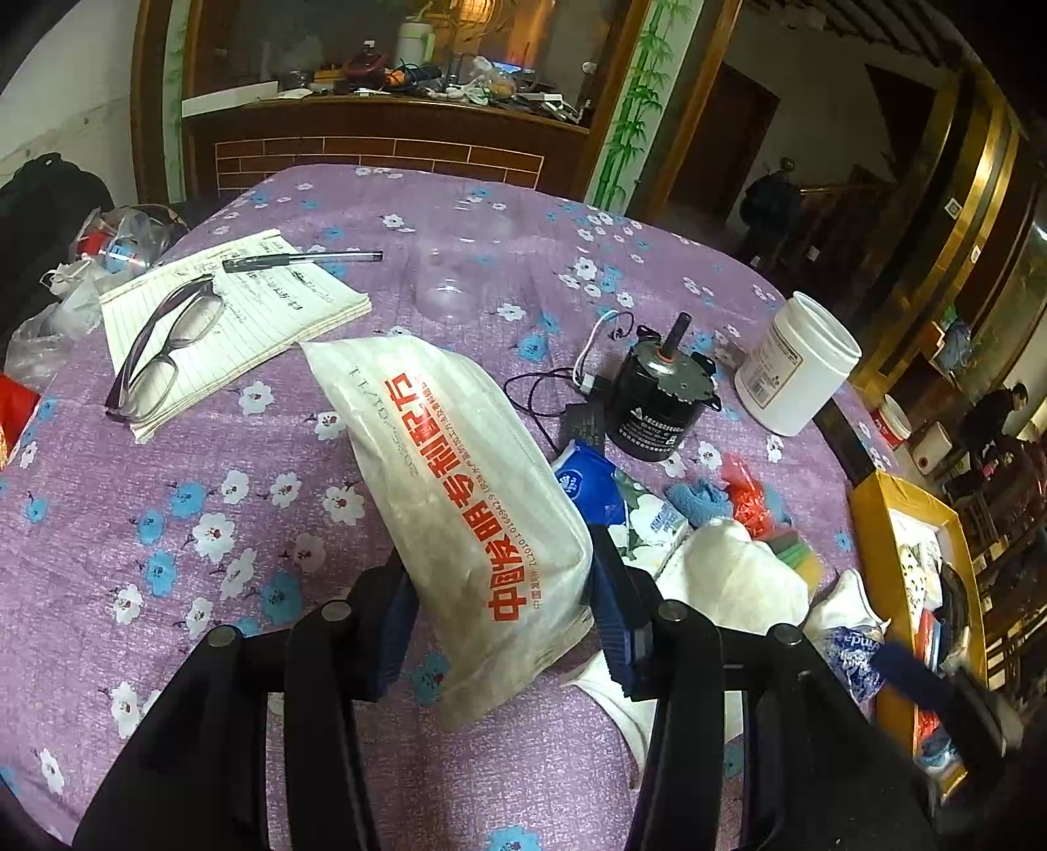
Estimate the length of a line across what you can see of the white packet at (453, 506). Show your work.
True size ≈ 4.6 cm
Edges: (389, 531), (551, 470)
Size in the image = √((551 - 389)² + (531 - 470)²) = 173 px
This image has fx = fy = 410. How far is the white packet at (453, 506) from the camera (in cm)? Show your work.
Distance from the camera = focal length × true size / size in the image = 410 × 4.6 / 173 = 10.9 cm
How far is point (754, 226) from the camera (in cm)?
248.6
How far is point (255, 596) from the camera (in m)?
0.141
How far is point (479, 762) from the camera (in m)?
0.121
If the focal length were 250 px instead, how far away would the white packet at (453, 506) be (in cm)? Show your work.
Distance from the camera = focal length × true size / size in the image = 250 × 4.6 / 173 = 6.6 cm
